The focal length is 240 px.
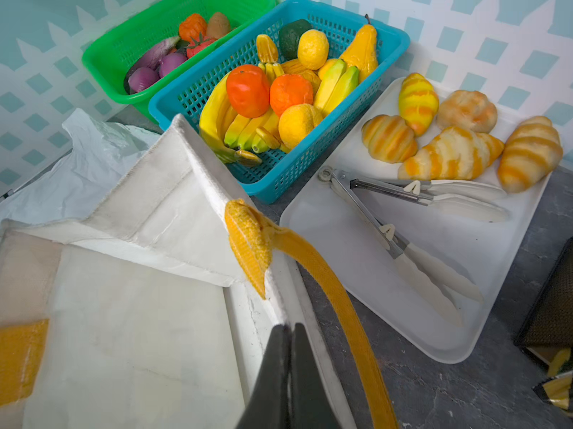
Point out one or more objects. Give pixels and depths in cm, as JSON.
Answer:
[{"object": "white tray", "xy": [473, 326], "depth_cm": 27.1}, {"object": "yellow handle", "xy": [323, 282], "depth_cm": 11.4}]

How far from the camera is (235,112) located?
431 millimetres

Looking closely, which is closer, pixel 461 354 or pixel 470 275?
pixel 461 354

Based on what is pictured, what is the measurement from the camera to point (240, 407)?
0.23 metres

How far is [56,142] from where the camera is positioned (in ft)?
1.84

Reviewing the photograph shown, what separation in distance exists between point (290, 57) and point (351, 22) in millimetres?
121

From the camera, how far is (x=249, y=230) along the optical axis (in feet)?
0.33

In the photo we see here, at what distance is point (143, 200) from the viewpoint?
182 millimetres

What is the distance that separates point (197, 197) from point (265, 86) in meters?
0.26

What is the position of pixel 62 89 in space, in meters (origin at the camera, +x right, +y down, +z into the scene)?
(-0.487, -0.256, 0.520)

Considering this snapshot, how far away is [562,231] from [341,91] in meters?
0.34

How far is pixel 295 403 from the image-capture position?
0.206 feet

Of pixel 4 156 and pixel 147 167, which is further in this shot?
pixel 4 156

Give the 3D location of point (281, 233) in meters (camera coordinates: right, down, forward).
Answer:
(-0.002, 0.008, 0.107)

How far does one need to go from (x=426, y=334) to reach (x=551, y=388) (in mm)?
105

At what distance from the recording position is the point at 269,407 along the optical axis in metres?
0.06

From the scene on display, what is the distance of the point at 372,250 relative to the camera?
0.33m

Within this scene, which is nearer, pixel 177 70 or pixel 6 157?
pixel 177 70
